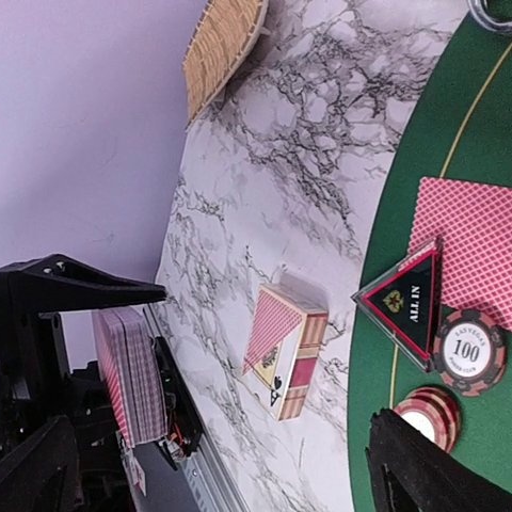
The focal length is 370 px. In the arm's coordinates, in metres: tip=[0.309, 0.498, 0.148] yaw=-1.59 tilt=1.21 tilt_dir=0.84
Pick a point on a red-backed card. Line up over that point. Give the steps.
Red-backed card: pixel (505, 235)
Where the gripper would land: (452, 380)
Gap right in the image ≈ 0.034 m
Gap up in the image ≈ 0.066 m
Image right, in the arm's axes = (cos(yaw), sin(yaw)) = (cos(-1.59), sin(-1.59)) = (-0.019, -1.000)
Image up, in the arm's axes = (-sin(yaw), cos(yaw)) = (1.000, -0.019)
Move = gap right × image right + gap up × image up = 0.034 × (-0.019, -1.000) + 0.066 × (1.000, -0.019) = (0.065, -0.035) m
Target = tip + move = (0.309, 0.498) + (0.065, -0.035) = (0.374, 0.463) m
Distance to move = √(0.065² + (-0.035)²) = 0.074 m
Lined up before moving (within 0.02 m)? 0.074 ≥ 0.02, so no
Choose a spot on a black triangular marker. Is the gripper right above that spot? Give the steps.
Black triangular marker: pixel (401, 301)
Where the gripper would land: (452, 380)
Gap right in the image ≈ -0.031 m
Gap up in the image ≈ 0.042 m
Image right, in the arm's axes = (cos(yaw), sin(yaw)) = (cos(-1.59), sin(-1.59)) = (-0.019, -1.000)
Image up, in the arm's axes = (-sin(yaw), cos(yaw)) = (1.000, -0.019)
Move = gap right × image right + gap up × image up = -0.031 × (-0.019, -1.000) + 0.042 × (1.000, -0.019) = (0.043, 0.030) m
Target = tip + move = (0.309, 0.498) + (0.043, 0.030) = (0.352, 0.528) m
Distance to move = √(0.043² + 0.030²) = 0.052 m
Lined up (within 0.02 m)? 0.052 ≥ 0.02, so no
